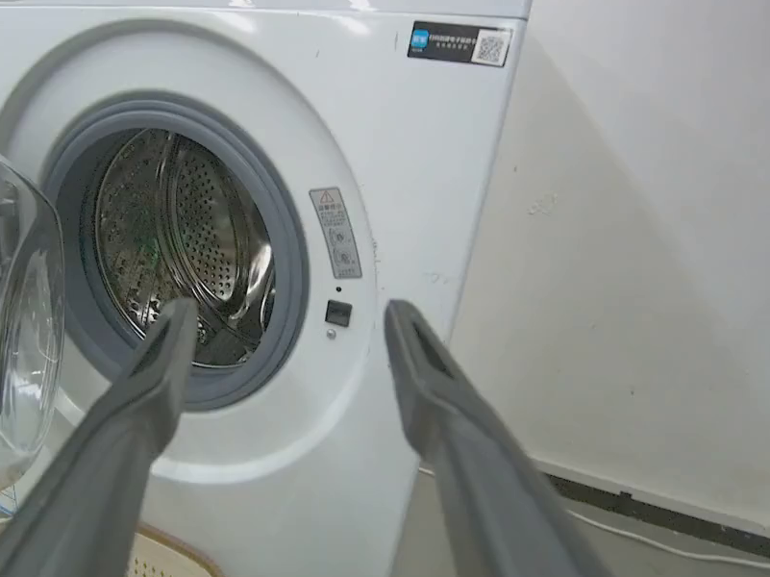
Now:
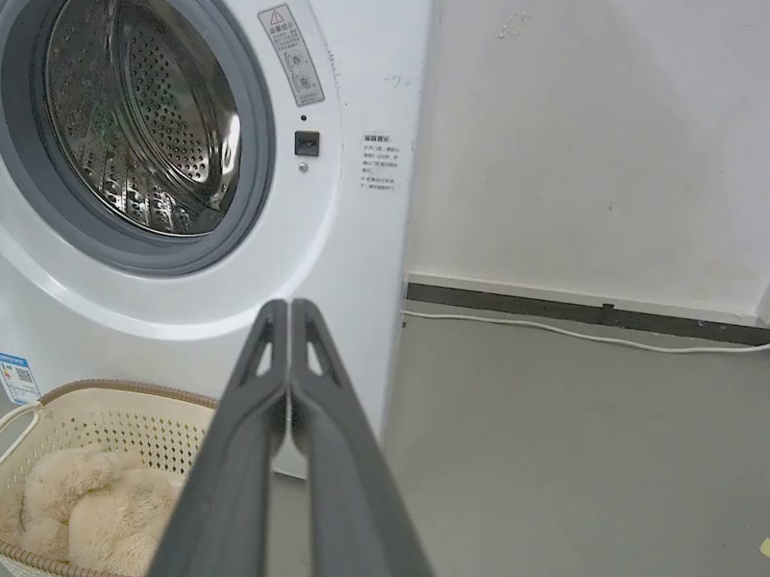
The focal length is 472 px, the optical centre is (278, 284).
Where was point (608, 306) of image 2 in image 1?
[625, 495]
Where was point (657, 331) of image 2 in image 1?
[677, 529]
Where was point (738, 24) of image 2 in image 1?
[767, 237]
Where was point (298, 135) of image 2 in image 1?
[331, 303]
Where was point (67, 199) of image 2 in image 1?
[92, 311]
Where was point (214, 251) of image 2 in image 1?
[231, 394]
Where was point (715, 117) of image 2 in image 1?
[743, 321]
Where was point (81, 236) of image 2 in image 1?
[97, 350]
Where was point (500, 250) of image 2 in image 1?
[516, 416]
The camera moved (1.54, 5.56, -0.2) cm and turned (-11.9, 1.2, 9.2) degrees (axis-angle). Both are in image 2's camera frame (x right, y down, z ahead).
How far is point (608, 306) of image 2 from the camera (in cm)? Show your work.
Match in image 1: (625, 495)
Lens distortion: too large to triangulate
Estimated depth ≈ 91.6 cm
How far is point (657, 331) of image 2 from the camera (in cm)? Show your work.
Match in image 1: (677, 529)
Lens distortion: too large to triangulate
Estimated depth ≈ 91.1 cm
